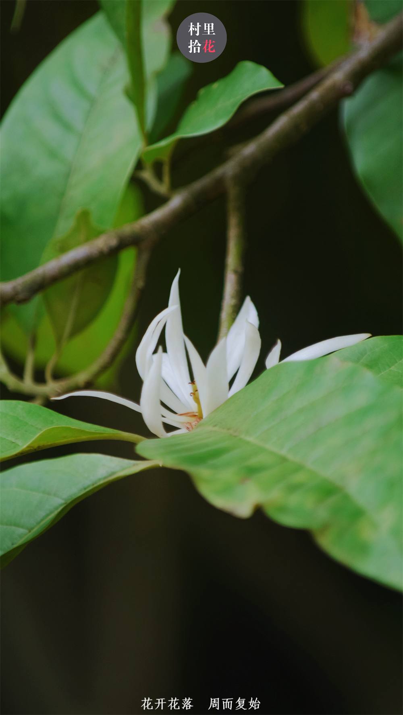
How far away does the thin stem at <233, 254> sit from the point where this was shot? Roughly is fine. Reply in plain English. The camera is 0.15 metres from the thin stem at <233, 254>.
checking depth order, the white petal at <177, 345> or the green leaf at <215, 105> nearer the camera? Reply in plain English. The white petal is nearer the lens.
